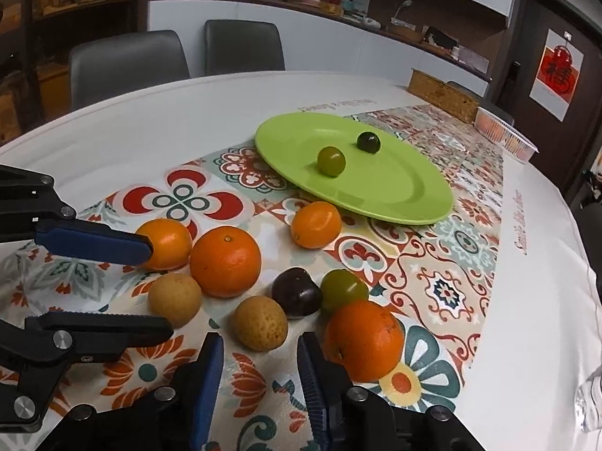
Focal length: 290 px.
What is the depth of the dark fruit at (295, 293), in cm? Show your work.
True size ≈ 2.7 cm
Edge pixels: (281, 274), (311, 313)
Size in pixels = sqrt((311 - 281)^2 + (313 - 274)^2) = 49 px
Distance from the camera = focal length * true size / size in pixels = 290 * 2.7 / 49 = 16.0 cm
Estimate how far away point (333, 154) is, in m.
0.242
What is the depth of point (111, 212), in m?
0.202
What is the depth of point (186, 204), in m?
0.215
